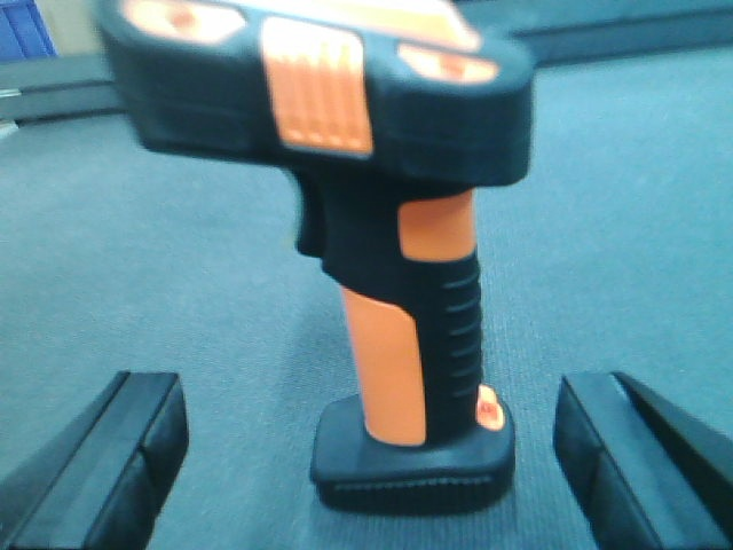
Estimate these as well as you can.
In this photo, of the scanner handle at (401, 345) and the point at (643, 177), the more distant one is the point at (643, 177).
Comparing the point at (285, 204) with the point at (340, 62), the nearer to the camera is the point at (340, 62).
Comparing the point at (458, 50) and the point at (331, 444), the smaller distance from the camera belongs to the point at (458, 50).
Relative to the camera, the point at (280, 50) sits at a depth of 12.4 centimetres.
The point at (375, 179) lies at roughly 15.1 centimetres from the camera.
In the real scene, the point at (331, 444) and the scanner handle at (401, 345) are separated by 6.3 centimetres, point to point.
